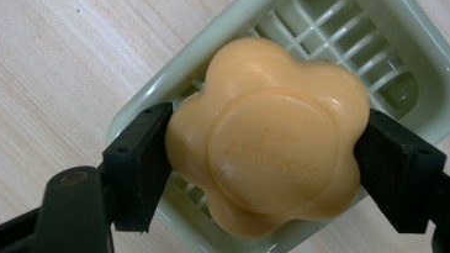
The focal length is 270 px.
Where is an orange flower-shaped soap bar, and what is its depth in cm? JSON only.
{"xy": [264, 132], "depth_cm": 7.2}
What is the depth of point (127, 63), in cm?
12.8
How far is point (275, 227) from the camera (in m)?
0.079
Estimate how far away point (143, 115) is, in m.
0.087
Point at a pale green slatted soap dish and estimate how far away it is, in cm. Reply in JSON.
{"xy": [332, 5], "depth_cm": 11.1}
